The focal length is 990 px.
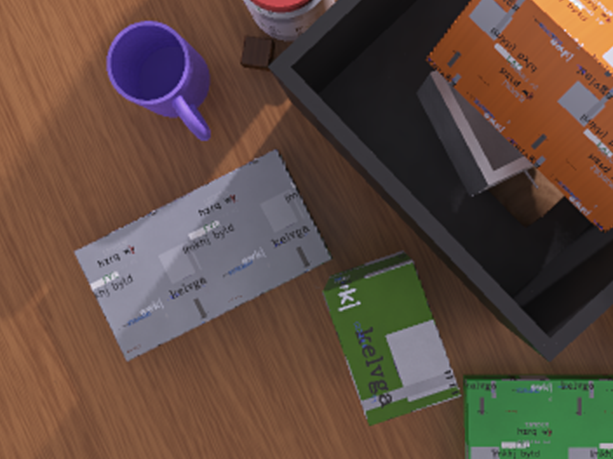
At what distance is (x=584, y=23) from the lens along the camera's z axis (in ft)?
2.03

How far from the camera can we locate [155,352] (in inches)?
34.33

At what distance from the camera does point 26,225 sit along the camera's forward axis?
0.88 meters

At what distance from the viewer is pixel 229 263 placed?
2.745ft

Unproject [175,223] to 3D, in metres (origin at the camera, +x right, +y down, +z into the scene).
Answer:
(-0.112, -0.005, 0.839)

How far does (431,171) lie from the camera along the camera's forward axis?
852 millimetres

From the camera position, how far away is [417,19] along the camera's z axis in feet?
2.79

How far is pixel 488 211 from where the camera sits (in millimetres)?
850

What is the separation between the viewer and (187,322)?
0.84 m

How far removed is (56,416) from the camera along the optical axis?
0.88 m
